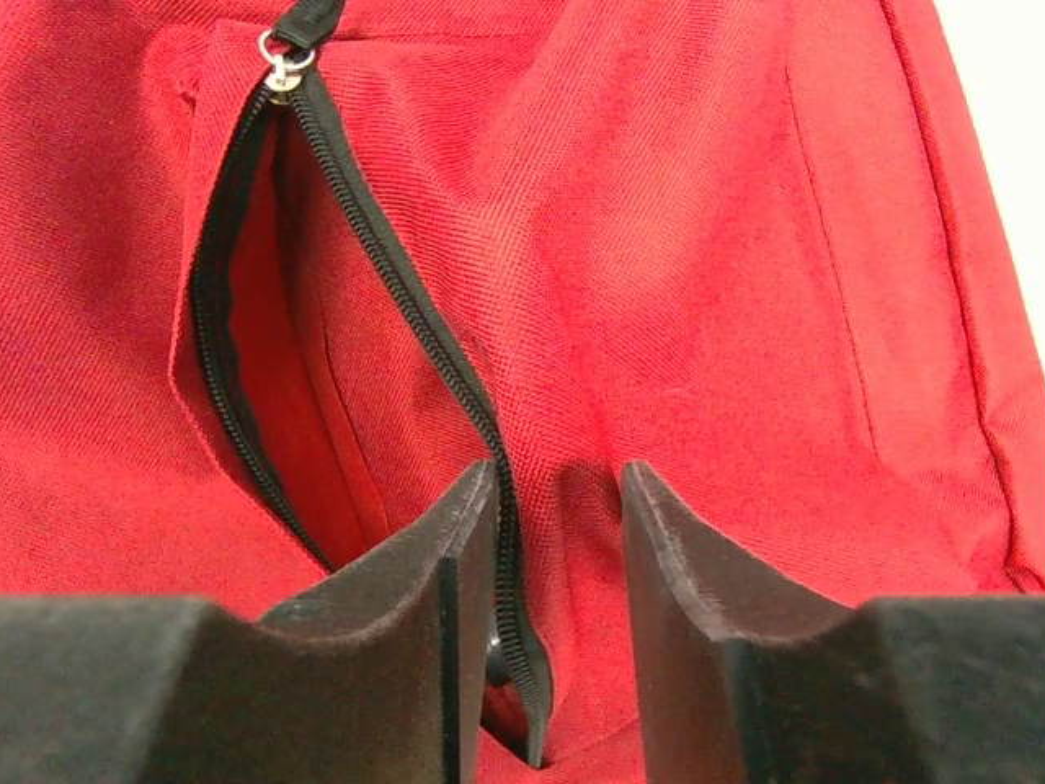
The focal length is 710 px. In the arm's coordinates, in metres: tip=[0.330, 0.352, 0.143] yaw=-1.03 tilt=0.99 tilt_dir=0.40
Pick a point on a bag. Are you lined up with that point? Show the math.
Bag: at (302, 253)
Where the gripper would land if it went straight down: (557, 475)
Error right in the image ≈ -0.062 m
Error up in the image ≈ 0.060 m
Image right, in the arm's axes = (cos(yaw), sin(yaw)) = (cos(-1.03), sin(-1.03)) = (0.515, -0.857)
Image up, in the arm's axes = (-sin(yaw), cos(yaw)) = (0.857, 0.515)
Move = error right · image right + error up · image up = -0.062 · (0.515, -0.857) + 0.060 · (0.857, 0.515) = (0.019, 0.084) m
Goal = tip + move = (0.330, 0.352) + (0.019, 0.084) = (0.349, 0.436) m
Distance to move = √(0.019² + 0.084²) = 0.086 m
Lined up (within 0.02 m)? 0.086 ≥ 0.02, so no
